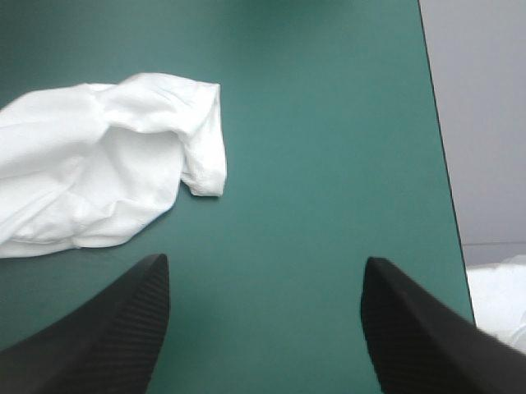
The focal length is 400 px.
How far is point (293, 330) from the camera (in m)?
0.324
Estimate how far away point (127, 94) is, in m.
0.315
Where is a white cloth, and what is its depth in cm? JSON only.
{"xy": [97, 155], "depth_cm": 30.9}
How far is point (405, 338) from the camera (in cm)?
9.1
